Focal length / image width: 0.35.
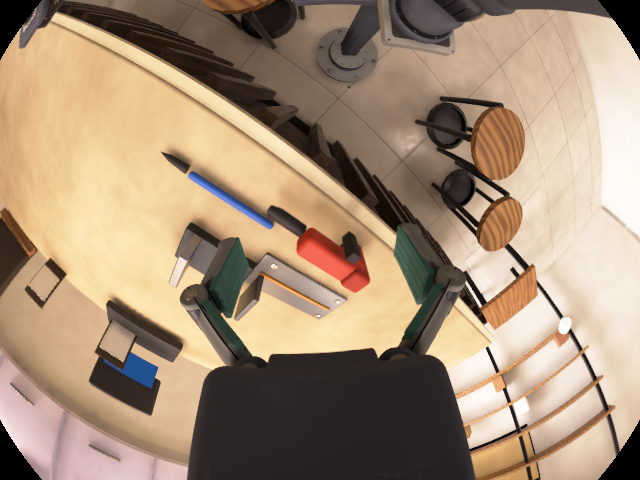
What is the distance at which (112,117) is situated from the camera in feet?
0.978

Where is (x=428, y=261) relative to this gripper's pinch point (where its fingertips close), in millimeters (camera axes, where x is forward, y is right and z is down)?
(-37, 54, 7)

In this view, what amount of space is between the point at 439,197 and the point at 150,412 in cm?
229.2

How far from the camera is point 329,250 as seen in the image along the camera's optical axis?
404 millimetres

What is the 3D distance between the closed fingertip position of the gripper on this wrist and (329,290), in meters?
0.488

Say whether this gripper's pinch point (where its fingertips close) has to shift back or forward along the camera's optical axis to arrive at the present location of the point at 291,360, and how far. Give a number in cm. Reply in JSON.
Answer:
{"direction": "back", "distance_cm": 7.9}

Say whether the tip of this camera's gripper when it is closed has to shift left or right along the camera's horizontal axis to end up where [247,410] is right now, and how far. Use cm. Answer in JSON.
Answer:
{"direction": "left", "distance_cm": 1.7}

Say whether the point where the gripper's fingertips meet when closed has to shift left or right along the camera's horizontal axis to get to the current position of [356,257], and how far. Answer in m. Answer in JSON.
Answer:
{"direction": "right", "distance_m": 0.062}

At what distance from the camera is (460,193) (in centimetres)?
143.0

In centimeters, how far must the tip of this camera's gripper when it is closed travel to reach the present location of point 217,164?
37.4

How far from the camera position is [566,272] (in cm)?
184.2

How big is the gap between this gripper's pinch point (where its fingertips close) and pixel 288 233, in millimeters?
376

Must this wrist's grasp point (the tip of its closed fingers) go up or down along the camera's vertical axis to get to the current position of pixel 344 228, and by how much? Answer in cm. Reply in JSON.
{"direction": "up", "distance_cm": 3.0}

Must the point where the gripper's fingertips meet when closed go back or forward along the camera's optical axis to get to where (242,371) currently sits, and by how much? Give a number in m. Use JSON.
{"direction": "back", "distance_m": 0.086}

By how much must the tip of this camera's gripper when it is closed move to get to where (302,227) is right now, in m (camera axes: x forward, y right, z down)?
(0.281, -0.033, -0.027)

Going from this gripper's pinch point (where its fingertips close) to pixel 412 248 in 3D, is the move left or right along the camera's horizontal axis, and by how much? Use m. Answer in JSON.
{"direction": "right", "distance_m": 0.049}

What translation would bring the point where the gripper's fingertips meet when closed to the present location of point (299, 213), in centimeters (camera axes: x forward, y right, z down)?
(34.0, -4.4, -6.1)

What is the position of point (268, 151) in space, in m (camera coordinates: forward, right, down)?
(0.399, -0.100, -0.172)

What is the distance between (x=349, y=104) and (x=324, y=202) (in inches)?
40.95

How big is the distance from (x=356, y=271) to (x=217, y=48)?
149.8cm
